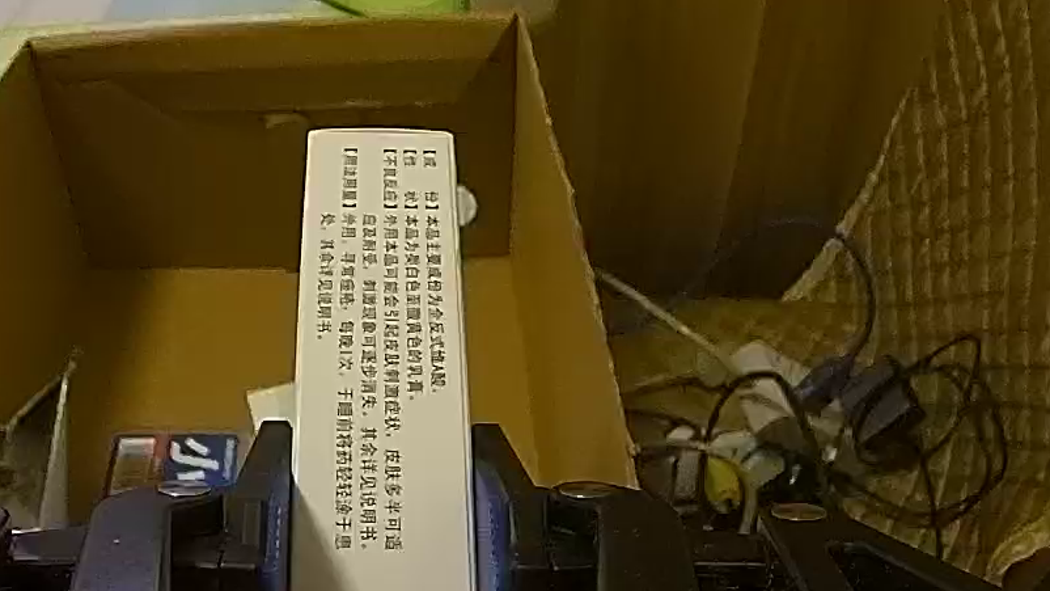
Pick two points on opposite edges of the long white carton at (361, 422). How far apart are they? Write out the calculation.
Physical size ≈ 2.4 cm
Opposite edges: (292, 422), (470, 422)
Size in pixels = 470 - 292 = 178 px
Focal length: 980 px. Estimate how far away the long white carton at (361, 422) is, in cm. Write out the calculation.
Distance from the camera = focal length × physical size / size in pixels = 980 × 2.4 / 178 = 13.2 cm
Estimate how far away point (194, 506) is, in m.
0.100
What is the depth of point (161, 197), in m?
0.443
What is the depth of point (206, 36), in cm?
39.4
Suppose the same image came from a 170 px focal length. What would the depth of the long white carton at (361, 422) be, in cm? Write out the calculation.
Distance from the camera = focal length × physical size / size in pixels = 170 × 2.4 / 178 = 2.3 cm
